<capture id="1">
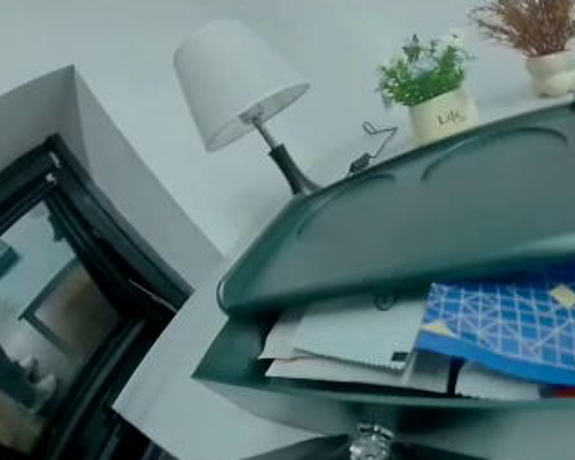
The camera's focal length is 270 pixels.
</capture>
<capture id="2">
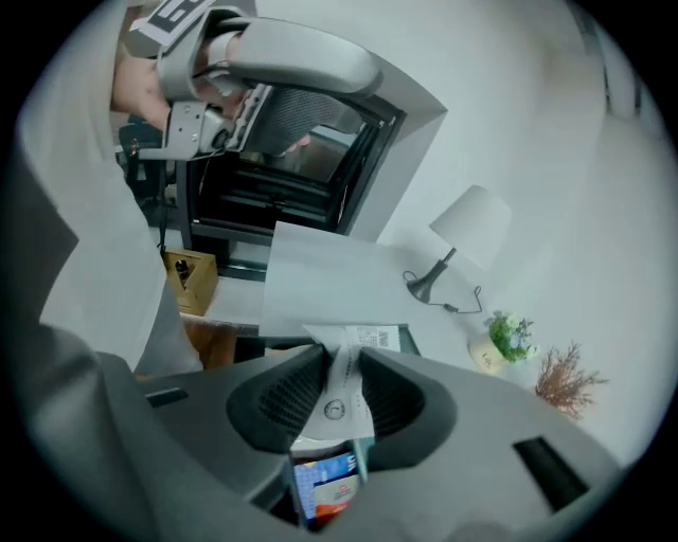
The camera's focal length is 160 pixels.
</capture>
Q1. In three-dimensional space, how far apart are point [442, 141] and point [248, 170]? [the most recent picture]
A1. roughly 129.1cm

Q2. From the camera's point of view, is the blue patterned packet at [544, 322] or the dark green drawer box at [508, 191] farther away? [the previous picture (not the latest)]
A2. The dark green drawer box is the more distant one.

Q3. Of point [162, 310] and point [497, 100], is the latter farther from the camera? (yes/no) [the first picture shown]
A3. No.

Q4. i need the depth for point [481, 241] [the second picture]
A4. That's 29.5cm.

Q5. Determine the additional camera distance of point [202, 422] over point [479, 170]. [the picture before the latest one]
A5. Point [202, 422] is 8.9cm farther back.

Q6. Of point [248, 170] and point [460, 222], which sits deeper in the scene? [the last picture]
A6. My answer is point [248, 170].

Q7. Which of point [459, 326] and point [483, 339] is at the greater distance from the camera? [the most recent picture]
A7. Point [459, 326] is deeper.

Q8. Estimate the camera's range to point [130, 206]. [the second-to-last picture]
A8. It's 77.8cm away.

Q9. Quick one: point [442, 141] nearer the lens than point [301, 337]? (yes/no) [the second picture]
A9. No.

